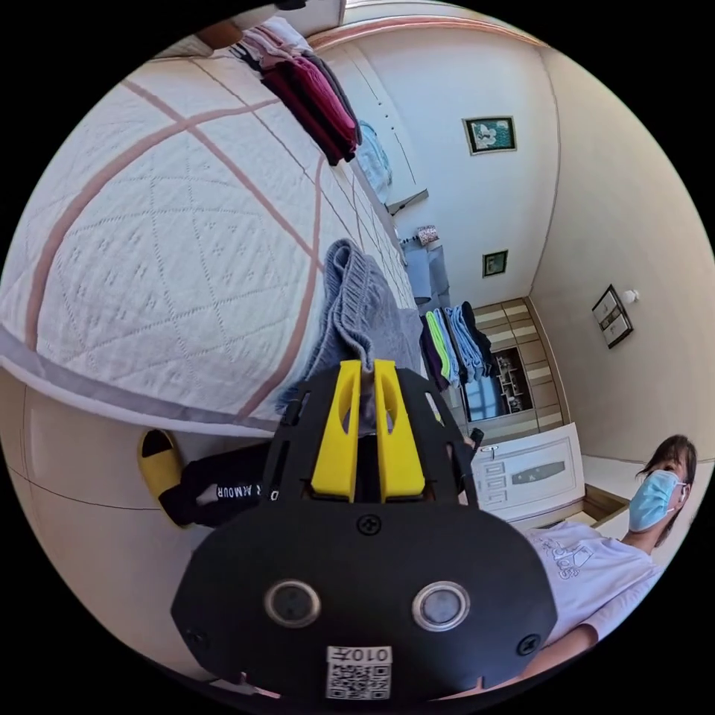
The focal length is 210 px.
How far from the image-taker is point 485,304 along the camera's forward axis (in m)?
3.81

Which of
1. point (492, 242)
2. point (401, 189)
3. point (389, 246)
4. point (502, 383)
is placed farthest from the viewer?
point (502, 383)

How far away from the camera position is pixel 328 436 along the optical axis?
78 millimetres

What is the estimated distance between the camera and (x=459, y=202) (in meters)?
1.88

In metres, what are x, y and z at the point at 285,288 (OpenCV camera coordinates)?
(-0.060, -0.061, 0.158)

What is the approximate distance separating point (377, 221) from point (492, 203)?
228.4 cm

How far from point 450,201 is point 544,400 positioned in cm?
361.1

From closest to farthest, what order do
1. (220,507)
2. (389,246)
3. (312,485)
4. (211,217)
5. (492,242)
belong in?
(312,485) < (211,217) < (220,507) < (389,246) < (492,242)

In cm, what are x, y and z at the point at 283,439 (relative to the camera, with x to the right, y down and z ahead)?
(-3.0, 3.0, 7.6)

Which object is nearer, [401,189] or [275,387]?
[275,387]

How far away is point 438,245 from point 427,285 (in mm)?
845

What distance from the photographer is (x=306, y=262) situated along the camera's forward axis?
0.19 metres

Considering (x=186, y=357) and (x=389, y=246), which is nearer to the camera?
(x=186, y=357)

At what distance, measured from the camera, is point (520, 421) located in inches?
120.12

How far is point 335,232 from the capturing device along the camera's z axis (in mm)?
286

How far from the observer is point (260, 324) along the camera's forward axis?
138 millimetres

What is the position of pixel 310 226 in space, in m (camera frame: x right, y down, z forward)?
(-0.057, -0.159, 0.206)

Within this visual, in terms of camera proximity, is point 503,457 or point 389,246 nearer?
point 389,246

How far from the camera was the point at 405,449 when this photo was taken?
0.07 m

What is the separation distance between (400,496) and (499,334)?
14.884 feet

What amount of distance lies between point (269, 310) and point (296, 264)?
0.192 feet

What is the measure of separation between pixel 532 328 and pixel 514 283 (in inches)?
38.66

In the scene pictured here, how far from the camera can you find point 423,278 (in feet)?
7.29
